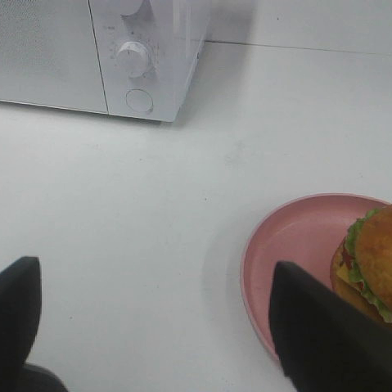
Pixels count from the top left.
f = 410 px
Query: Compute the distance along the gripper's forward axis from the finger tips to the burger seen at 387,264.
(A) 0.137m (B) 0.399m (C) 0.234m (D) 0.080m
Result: (A)
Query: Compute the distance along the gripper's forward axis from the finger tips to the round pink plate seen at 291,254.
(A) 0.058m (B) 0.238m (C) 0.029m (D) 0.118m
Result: (B)
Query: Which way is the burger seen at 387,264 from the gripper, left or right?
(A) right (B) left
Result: (A)
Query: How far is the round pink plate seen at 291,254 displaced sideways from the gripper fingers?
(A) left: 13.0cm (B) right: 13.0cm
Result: (B)
